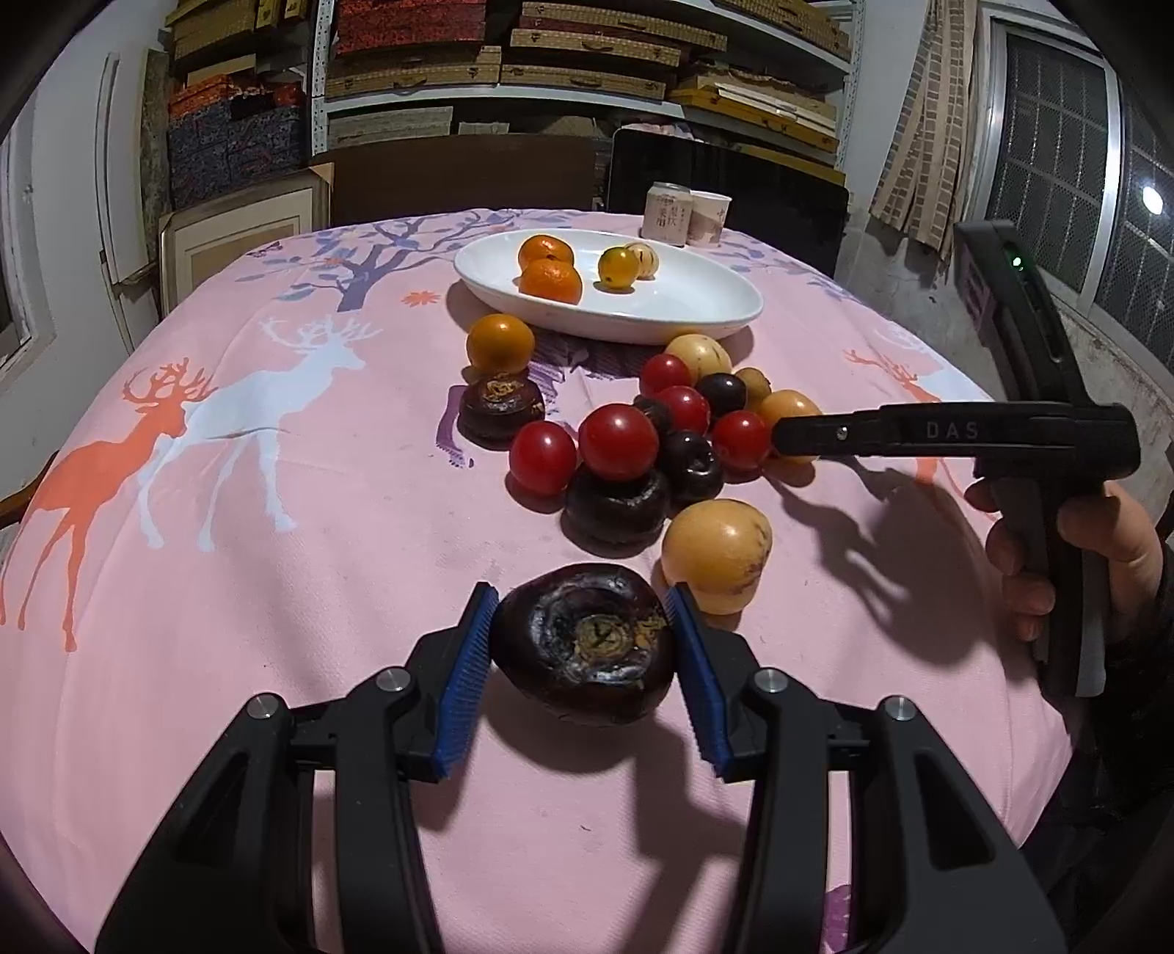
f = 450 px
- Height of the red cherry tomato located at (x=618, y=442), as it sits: 0.044 metres
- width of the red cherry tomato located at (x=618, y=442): 0.028 metres
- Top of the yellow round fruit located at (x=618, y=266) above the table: 0.040 metres
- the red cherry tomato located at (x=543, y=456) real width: 0.028 metres
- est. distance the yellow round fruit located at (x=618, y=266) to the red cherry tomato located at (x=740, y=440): 0.225 metres
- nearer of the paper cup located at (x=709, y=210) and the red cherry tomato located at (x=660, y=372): The red cherry tomato
